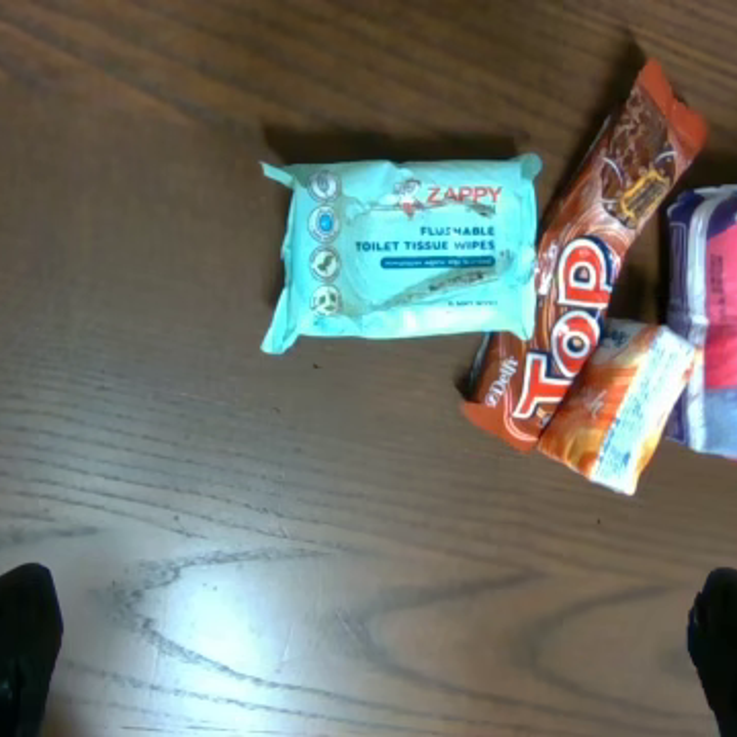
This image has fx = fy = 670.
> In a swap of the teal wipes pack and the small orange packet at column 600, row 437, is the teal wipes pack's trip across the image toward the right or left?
right
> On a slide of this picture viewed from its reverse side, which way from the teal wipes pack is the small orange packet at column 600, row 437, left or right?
left
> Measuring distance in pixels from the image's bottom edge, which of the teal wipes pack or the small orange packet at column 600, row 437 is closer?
the small orange packet
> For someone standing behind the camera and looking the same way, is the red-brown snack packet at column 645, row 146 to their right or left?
right
